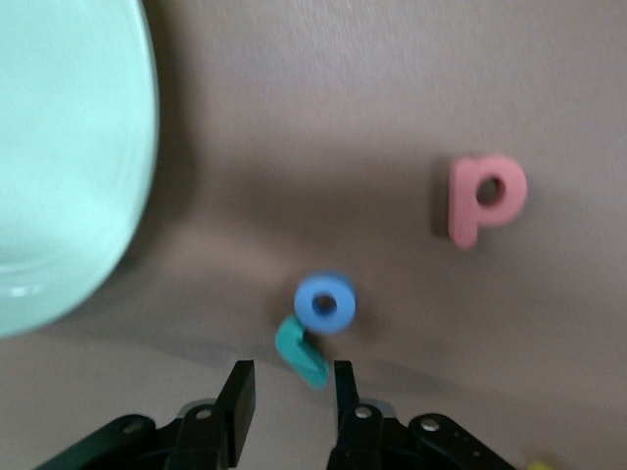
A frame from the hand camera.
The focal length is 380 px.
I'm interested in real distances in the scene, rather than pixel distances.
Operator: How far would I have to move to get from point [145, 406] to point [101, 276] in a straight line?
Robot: Best guess: 0.090 metres.
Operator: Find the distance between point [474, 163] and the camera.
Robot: Looks like 0.131 metres.
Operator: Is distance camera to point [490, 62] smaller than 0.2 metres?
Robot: Yes
